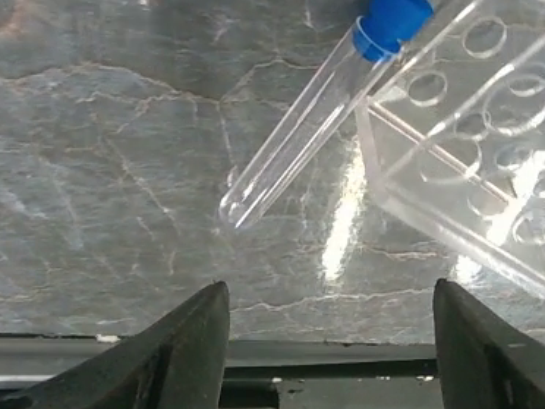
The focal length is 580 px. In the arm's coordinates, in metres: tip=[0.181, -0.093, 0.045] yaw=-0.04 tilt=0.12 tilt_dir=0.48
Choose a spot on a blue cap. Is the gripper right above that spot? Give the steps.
Blue cap: pixel (397, 12)
Going straight down, the gripper lands at: (317, 182)
Gap right in the picture ≈ 0.019 m
Gap up in the picture ≈ 0.061 m
Picture right, in the arm's axes = (cos(yaw), sin(yaw)) = (cos(-0.04), sin(-0.04)) = (0.999, -0.040)
Picture up, in the arm's axes = (-sin(yaw), cos(yaw)) = (0.040, 0.999)
Move = gap right × picture right + gap up × picture up = 0.019 × (0.999, -0.040) + 0.061 × (0.040, 0.999) = (0.021, 0.060) m
Target = tip + move = (0.181, -0.093) + (0.021, 0.060) = (0.202, -0.033) m
Length of the move = √(0.021² + 0.060²) = 0.064 m
Lined up (within 0.02 m)? 0.064 ≥ 0.02, so no
